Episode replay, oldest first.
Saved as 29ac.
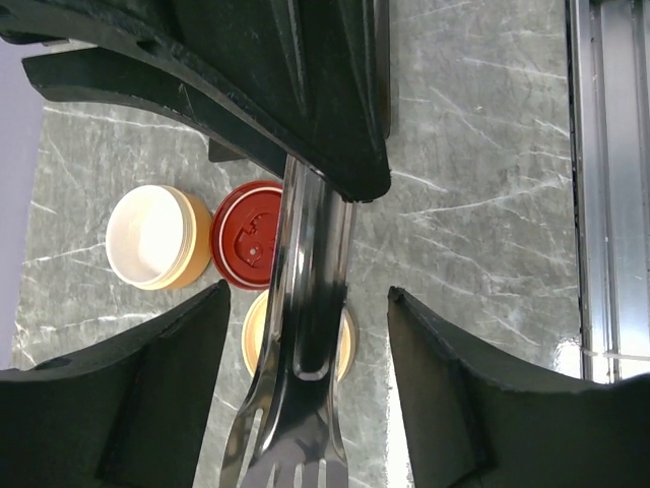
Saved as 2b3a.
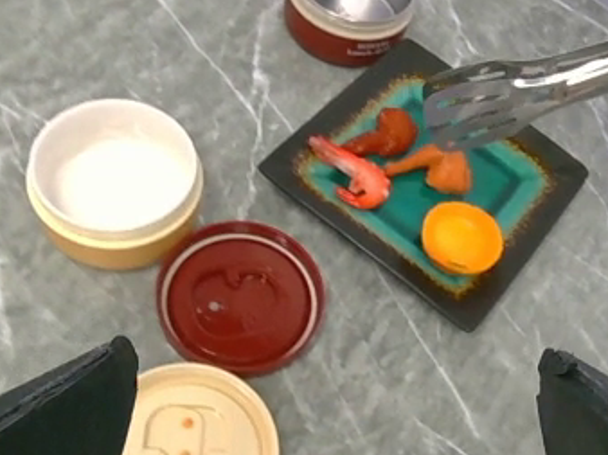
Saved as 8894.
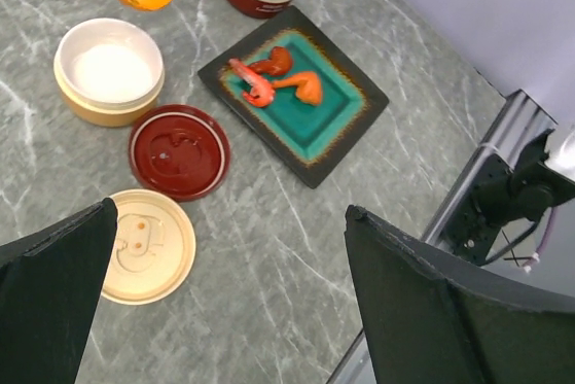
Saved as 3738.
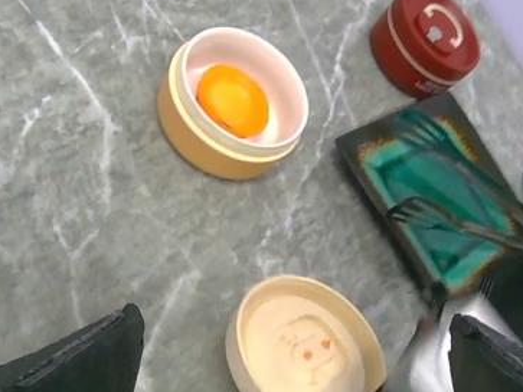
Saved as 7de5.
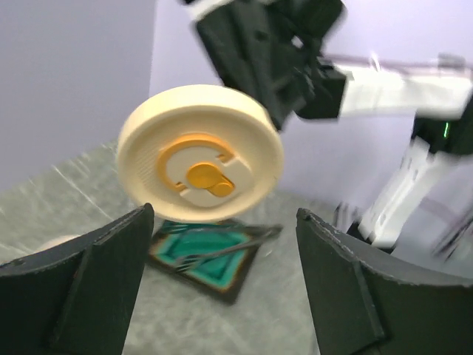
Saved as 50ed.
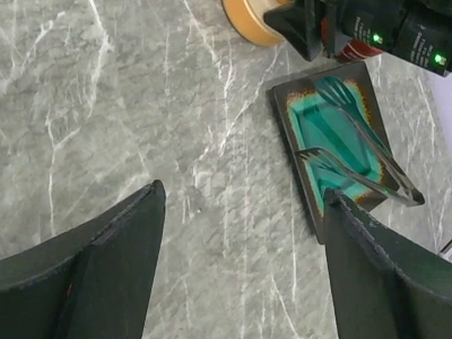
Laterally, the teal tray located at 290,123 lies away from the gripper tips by forty millimetres to the right.
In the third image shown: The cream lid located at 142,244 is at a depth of four hundred twenty-one millimetres.
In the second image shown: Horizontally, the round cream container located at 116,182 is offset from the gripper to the left.
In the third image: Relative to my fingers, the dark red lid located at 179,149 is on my left.
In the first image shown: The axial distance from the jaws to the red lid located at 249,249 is one hundred ninety-two millimetres.
